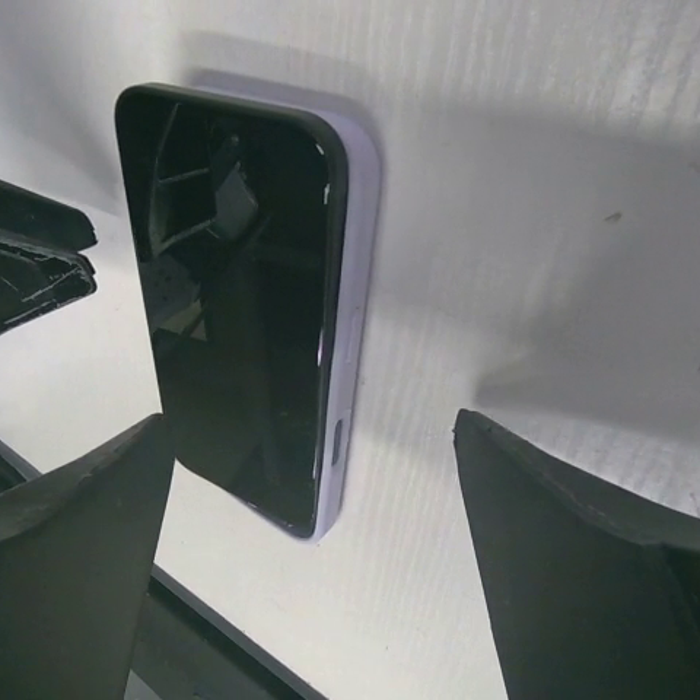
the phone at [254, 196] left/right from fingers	left 1.5 centimeters
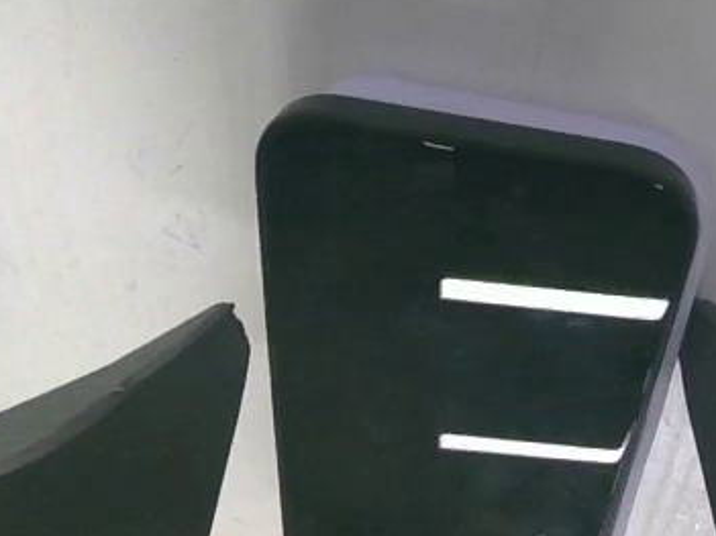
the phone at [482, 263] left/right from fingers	right 0.4 centimeters
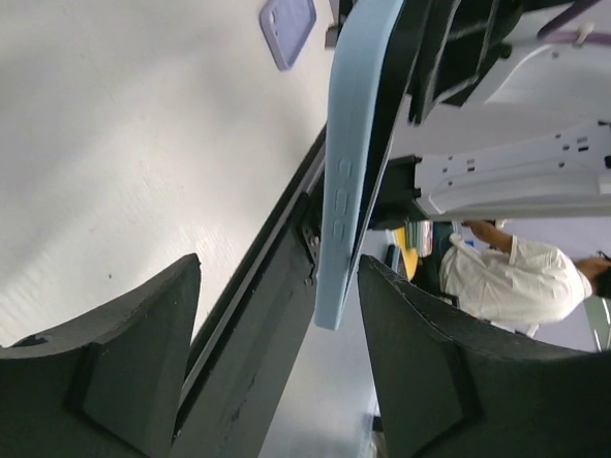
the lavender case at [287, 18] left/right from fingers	right 0.8 centimeters
